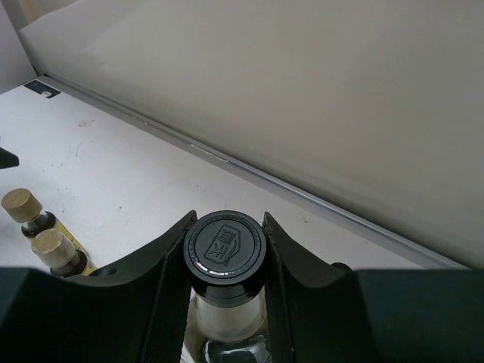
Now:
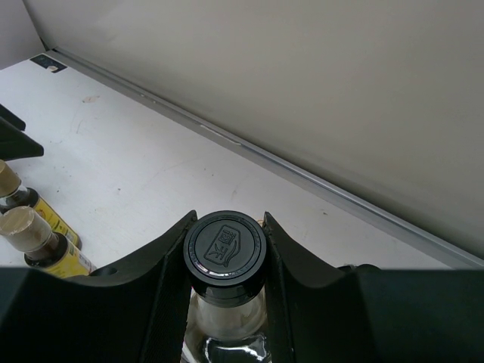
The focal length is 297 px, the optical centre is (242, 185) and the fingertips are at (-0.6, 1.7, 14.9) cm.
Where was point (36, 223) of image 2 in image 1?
[64, 242]
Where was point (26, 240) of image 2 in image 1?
[55, 257]
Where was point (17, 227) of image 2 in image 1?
[49, 246]
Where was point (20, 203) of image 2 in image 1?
[41, 225]
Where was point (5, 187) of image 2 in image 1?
[29, 213]
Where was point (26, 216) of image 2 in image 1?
[56, 237]
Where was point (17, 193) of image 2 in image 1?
[39, 217]
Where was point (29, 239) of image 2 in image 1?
[58, 256]
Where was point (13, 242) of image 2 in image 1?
[44, 259]
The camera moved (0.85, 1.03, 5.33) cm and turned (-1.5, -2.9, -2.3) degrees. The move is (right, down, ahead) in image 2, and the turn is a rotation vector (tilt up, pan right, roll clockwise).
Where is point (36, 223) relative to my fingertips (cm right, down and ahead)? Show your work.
Match in image 1: (64, 242)
Lens distortion: small
With the camera's turn undone = (64, 242) rotated by (1.5, 2.9, 2.3) degrees = (83, 226)
Parallax in x = 83 - 36 = 47 px
Pixels from centre = 83 - 242 = -159 px
Depth = (focal length · move right - pixels from centre · move ahead) / parallax = (297 · 0.85 - (-159) · 5.33) / 47 = (252.45 - (-847.47)) / 47 = 1099.92 / 47 = 23.4 cm
Right of the camera ≈ -16.4 cm
Down from the camera ≈ 3.0 cm
Offset = (right, down, depth) - fingertips = (-16.4, 3.0, 23.4) - (-0.6, 1.7, 14.9) = (-15.8, 1.3, 8.5) cm
Between the fingers? no
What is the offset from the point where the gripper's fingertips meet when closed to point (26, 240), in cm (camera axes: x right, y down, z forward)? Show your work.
Match in image 1: (55, 257)
Lens distortion: small
With the camera's turn undone = (55, 257) rotated by (1.5, 2.9, 2.3) degrees = (74, 240)
Parallax in x = 74 - 26 = 48 px
Pixels from centre = 74 - 242 = -168 px
Depth = (focal length · move right - pixels from centre · move ahead) / parallax = (297 · 0.85 - (-168) · 5.33) / 48 = (252.45 - (-895.44)) / 48 = 1147.89 / 48 = 23.9 cm
Right of the camera ≈ -17.6 cm
Down from the camera ≈ 4.4 cm
Offset = (right, down, depth) - fingertips = (-17.6, 4.4, 23.9) - (-0.6, 1.7, 14.9) = (-17.0, 2.7, 9.0) cm
Between the fingers? no
